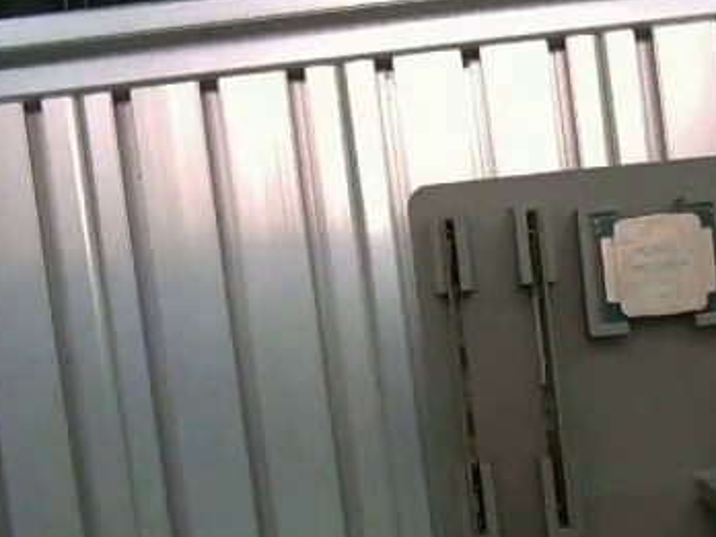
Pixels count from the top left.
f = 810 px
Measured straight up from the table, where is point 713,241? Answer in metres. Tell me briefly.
Its height is 0.020 m.
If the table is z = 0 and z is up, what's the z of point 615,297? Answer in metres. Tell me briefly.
It's 0.022 m up.
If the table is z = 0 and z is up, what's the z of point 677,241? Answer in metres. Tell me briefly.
Its height is 0.023 m.
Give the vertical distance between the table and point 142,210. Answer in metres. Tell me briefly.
Its height is 0.000 m.
